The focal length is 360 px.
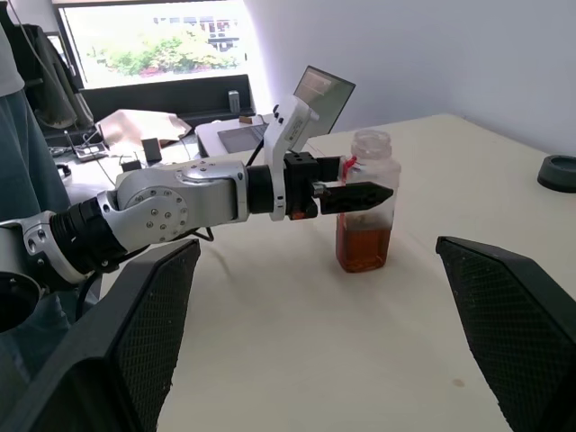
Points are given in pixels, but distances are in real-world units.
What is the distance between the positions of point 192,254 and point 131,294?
0.031 meters

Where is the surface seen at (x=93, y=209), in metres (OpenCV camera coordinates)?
(-0.157, -0.007, 0.291)

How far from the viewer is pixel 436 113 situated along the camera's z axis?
818mm

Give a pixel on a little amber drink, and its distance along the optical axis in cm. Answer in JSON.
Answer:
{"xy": [364, 248], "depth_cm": 37.9}

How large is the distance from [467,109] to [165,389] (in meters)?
0.841

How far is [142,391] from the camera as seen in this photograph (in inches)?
2.55

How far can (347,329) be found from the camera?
334 mm

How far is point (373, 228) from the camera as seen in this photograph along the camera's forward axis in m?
0.365

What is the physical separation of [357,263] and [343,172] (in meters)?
0.108

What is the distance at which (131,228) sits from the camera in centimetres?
28.9

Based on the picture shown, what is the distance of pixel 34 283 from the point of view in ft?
0.915

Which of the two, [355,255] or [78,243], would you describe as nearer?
[78,243]

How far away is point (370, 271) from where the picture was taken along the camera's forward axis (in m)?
0.396

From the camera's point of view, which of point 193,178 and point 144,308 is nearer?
point 144,308

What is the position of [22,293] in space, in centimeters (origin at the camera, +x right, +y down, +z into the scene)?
(-19.9, 5.8, 26.7)

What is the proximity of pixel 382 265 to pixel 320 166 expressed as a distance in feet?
0.454

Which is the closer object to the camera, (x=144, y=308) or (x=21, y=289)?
(x=144, y=308)

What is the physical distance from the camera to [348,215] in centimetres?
35.3
